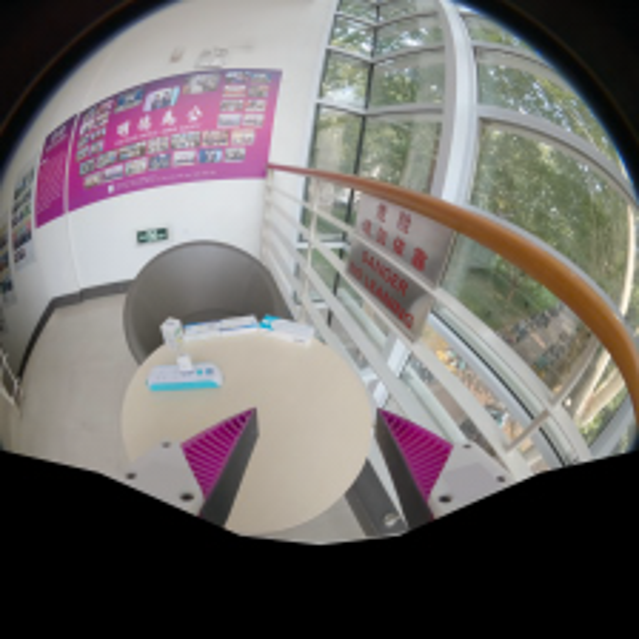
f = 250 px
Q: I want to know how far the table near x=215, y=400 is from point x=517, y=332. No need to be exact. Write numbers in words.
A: one hundred fifty-five centimetres
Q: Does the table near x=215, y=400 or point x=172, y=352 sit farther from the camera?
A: point x=172, y=352
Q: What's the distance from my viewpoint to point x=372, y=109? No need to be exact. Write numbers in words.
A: one hundred seventy-nine centimetres
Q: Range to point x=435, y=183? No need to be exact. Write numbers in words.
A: one hundred twenty-four centimetres
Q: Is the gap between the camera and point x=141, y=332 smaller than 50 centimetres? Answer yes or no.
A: no
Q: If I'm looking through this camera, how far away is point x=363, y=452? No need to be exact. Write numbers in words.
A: forty-five centimetres
